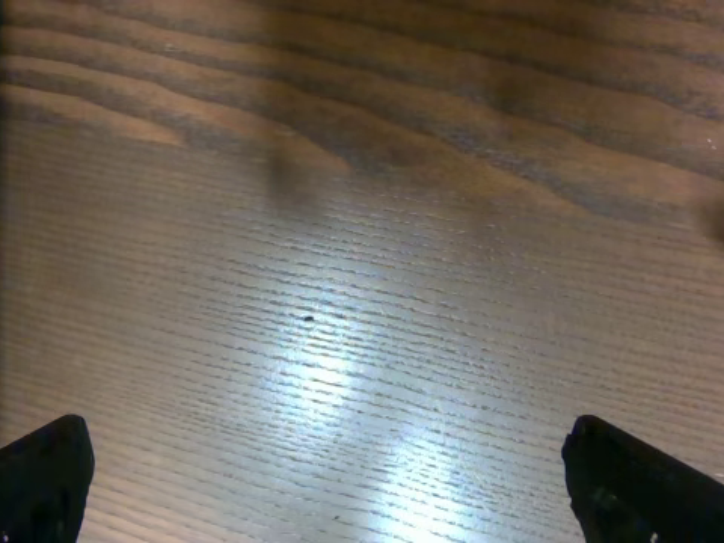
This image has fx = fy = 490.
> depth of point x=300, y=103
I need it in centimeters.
16.2
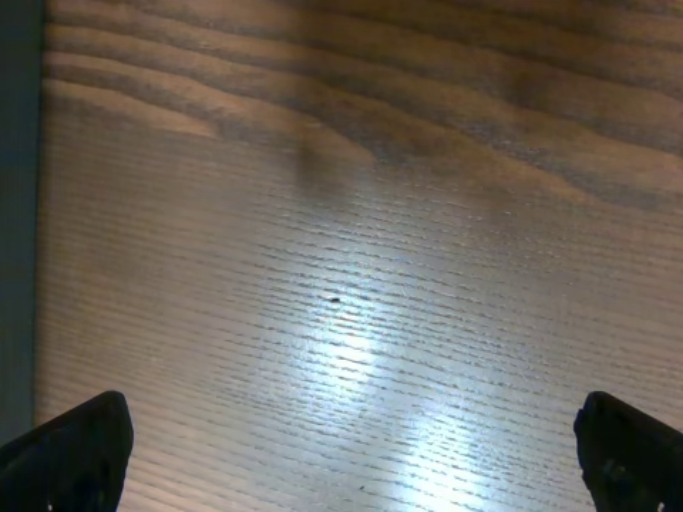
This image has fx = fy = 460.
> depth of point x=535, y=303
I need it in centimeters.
16.8
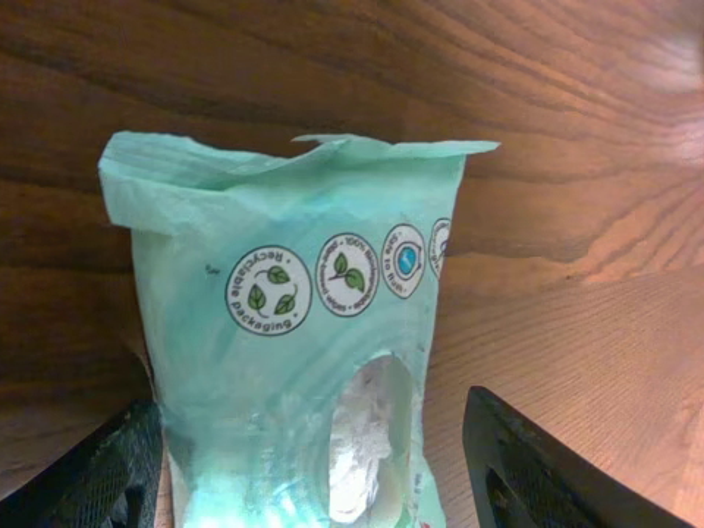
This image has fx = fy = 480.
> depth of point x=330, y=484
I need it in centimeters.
9.0
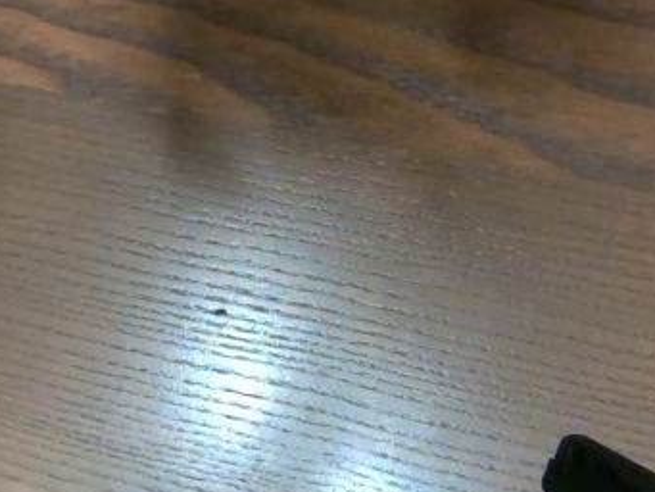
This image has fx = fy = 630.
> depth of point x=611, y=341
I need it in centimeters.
17.8
